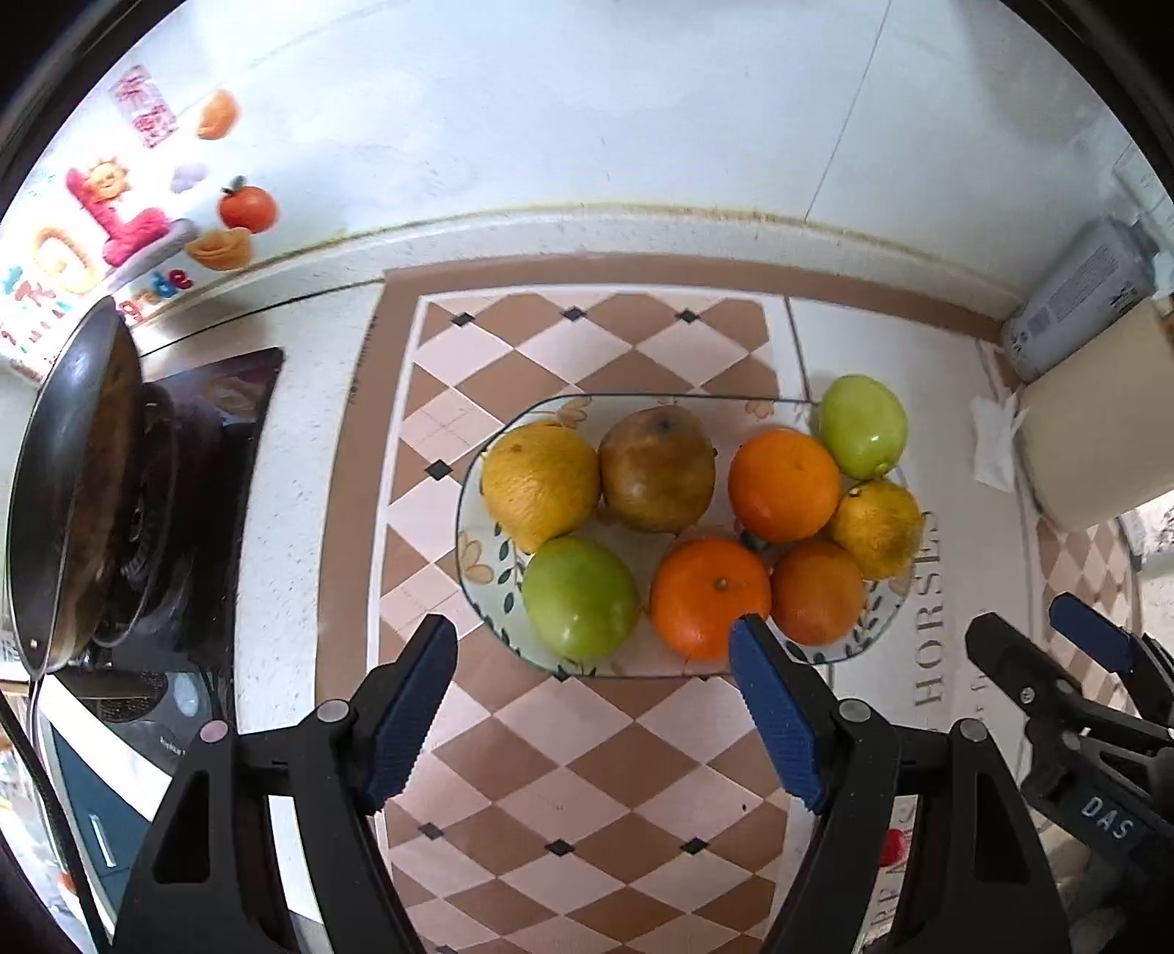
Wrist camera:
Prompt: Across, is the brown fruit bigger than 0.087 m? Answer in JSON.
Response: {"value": false}

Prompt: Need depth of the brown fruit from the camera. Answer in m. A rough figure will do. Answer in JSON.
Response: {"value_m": 0.20}

